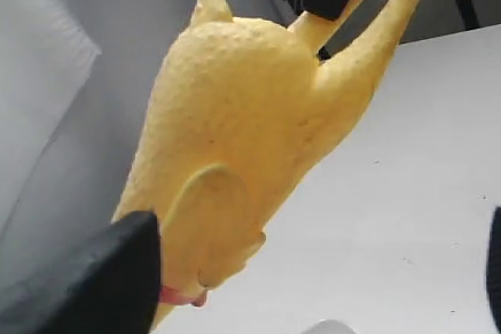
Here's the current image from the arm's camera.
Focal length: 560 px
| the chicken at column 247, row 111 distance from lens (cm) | 16.0 |
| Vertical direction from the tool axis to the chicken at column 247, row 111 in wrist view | up |
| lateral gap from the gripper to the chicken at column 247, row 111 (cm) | left: 2.2 |
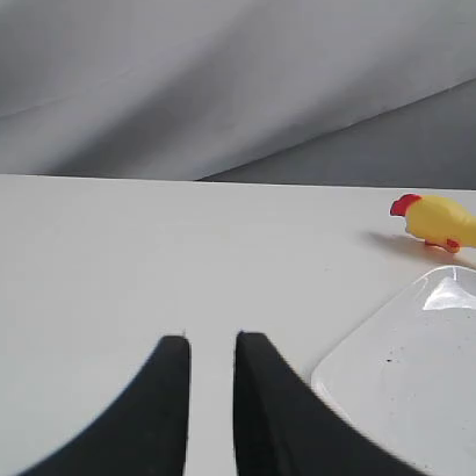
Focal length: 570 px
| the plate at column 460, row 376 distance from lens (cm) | 39.3 |
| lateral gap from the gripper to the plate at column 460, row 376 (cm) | right: 17.0 |
